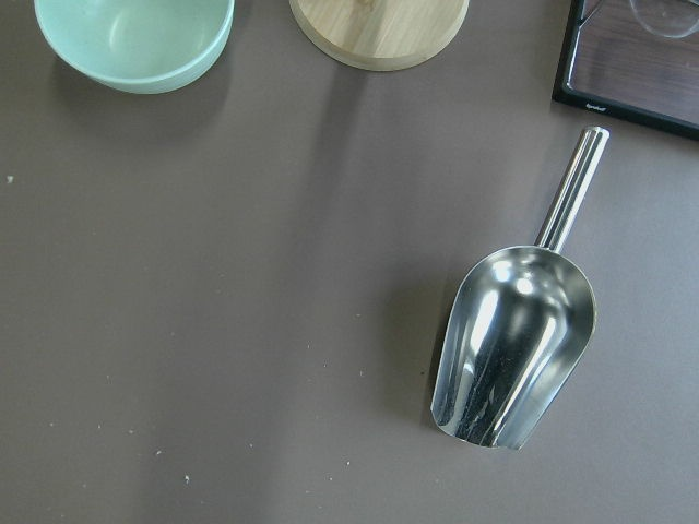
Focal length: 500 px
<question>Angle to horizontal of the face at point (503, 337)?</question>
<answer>About 3 degrees.</answer>
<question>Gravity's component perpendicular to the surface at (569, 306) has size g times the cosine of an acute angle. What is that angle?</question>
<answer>About 33 degrees.</answer>
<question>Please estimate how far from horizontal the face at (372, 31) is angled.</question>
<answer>About 2 degrees.</answer>
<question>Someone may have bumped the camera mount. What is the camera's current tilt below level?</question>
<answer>About 81 degrees.</answer>
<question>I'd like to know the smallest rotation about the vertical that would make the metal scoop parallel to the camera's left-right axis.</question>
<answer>About 74 degrees.</answer>
